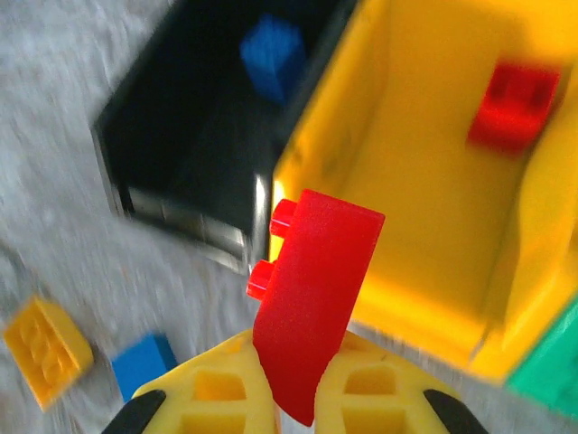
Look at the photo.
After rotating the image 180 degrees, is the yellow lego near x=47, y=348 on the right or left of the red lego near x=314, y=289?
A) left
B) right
B
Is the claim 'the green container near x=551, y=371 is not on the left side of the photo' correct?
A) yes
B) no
A
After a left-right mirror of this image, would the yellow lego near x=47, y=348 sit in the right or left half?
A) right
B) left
A
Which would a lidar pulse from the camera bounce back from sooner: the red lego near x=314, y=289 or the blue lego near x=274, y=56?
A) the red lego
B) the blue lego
A
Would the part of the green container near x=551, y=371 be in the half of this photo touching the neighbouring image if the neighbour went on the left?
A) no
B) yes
A
